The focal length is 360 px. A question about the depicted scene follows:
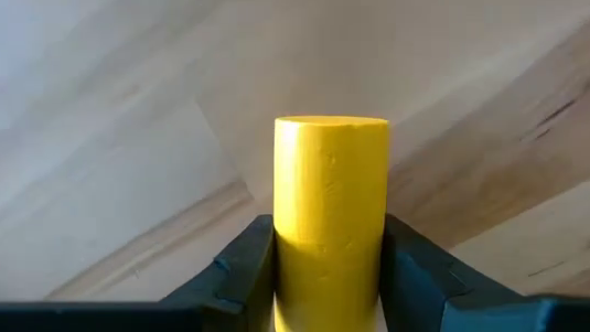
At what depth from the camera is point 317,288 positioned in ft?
0.279

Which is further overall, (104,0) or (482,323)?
(104,0)

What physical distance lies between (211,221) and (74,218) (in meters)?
0.054

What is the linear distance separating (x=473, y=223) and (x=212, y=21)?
0.348ft

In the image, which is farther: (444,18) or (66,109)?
(66,109)

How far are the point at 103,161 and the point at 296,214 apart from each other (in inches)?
3.27

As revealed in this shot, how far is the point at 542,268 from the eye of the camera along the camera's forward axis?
4.36 inches

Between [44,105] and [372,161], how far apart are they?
12.0cm

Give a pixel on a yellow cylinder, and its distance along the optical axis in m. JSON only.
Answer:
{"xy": [331, 235], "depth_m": 0.083}

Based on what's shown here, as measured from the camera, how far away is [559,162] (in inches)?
4.21

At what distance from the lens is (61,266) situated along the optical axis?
0.135 meters

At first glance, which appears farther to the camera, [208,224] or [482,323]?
[208,224]

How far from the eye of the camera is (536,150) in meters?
0.107

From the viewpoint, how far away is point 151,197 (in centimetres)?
12.7

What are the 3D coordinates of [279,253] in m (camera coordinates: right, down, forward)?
(-0.004, 0.022, 0.090)

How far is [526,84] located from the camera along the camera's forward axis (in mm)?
106

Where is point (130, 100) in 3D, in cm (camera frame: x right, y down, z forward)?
(-5.7, -2.3, 12.4)

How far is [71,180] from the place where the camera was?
131 mm
